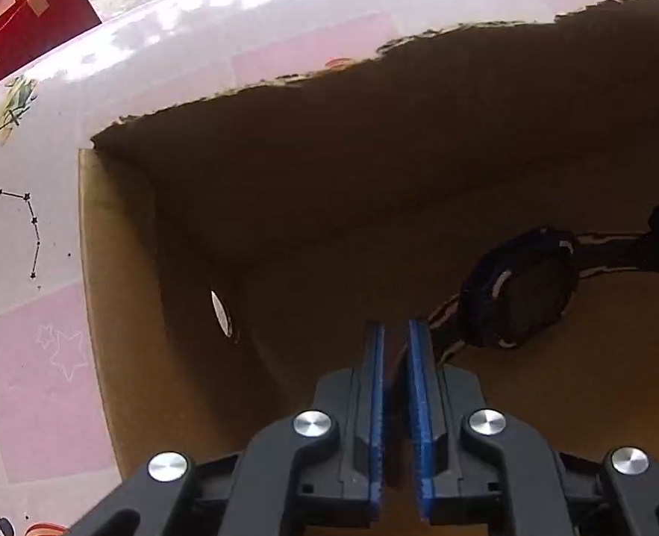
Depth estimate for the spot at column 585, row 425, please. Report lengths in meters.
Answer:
0.158 meters
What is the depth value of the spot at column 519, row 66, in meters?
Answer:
0.112 meters
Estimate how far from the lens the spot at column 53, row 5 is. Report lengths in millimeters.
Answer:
664 millimeters
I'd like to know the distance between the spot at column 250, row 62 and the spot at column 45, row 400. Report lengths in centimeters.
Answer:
20.3 centimeters
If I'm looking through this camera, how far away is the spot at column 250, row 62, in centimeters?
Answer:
22.3 centimeters
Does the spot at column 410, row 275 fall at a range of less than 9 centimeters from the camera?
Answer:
nope
